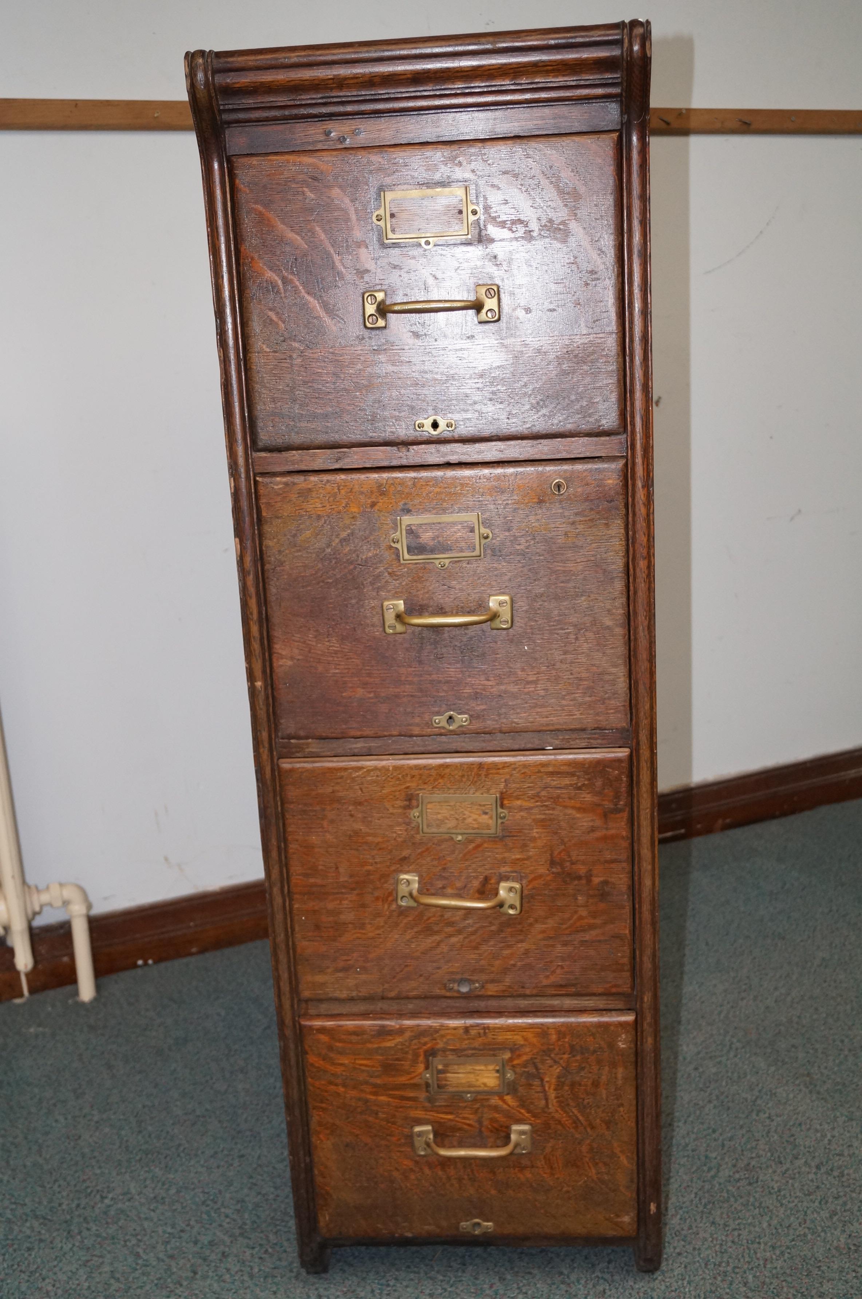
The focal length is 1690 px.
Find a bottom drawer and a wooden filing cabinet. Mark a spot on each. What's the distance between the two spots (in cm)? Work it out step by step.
Bottom drawer: pixel (477, 1117), depth: about 181.5 cm
Wooden filing cabinet: pixel (451, 622), depth: about 167.2 cm
Difference in the image plane: about 53.1 cm
Depth difference = 181.5 - 167.2 = 14.3 cm
Straight-line distance = sqrt(difference in the image plane^2 + depth difference^2) = sqrt(53.1^2 + 14.3^2) = 55.0 cm
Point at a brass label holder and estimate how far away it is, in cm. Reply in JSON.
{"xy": [426, 214], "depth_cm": 160.6}
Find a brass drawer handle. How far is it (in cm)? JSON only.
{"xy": [433, 304], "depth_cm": 161.5}
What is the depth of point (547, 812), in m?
1.731
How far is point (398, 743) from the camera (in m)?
1.728
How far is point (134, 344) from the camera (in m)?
2.402
